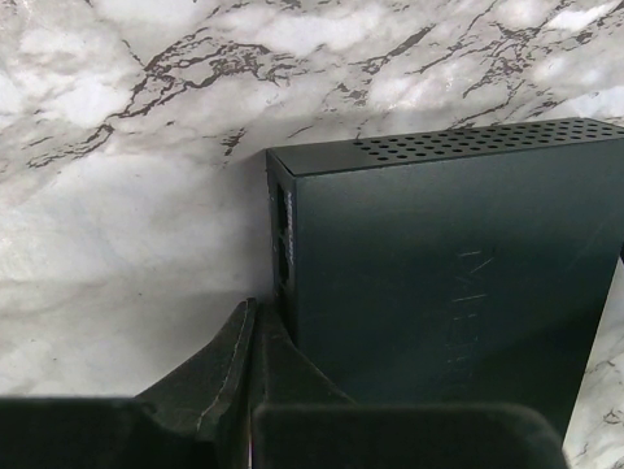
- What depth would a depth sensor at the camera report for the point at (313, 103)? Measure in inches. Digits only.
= 5.2
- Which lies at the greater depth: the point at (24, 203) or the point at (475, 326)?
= point at (475, 326)
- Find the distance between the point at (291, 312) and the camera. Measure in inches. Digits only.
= 5.1
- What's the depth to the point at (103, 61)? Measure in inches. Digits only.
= 4.4
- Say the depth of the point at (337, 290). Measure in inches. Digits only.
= 5.0
